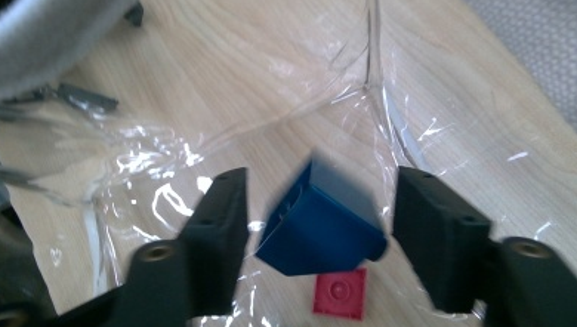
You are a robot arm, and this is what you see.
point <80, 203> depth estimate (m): 0.26
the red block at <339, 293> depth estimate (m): 0.20
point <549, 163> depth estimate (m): 0.21
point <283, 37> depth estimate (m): 0.27
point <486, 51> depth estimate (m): 0.25
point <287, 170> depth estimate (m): 0.24
